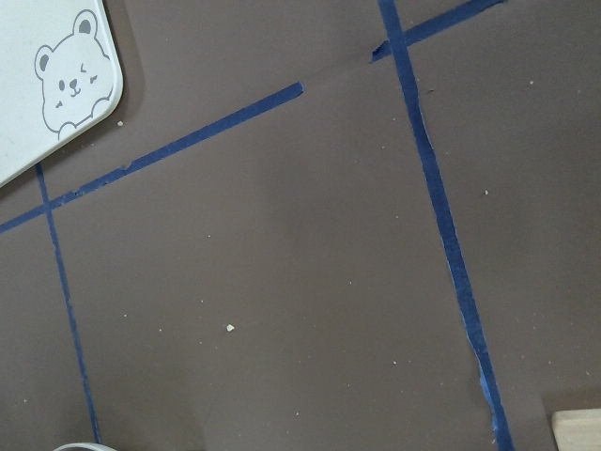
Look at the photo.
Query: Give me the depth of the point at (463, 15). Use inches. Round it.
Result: Approx. 10 inches.
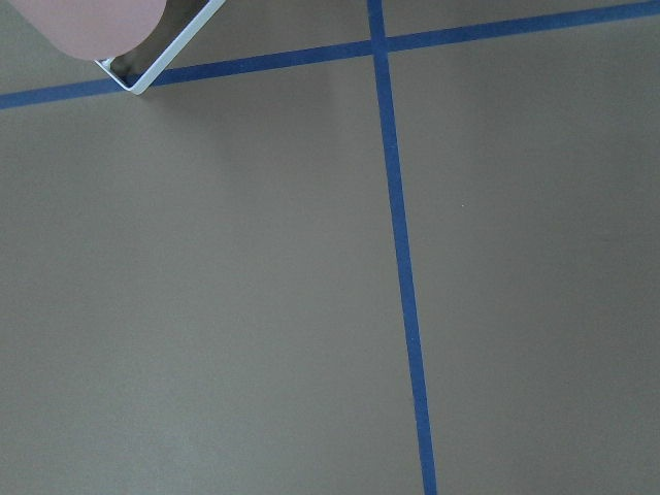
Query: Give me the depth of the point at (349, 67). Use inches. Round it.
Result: Approx. 13 inches.
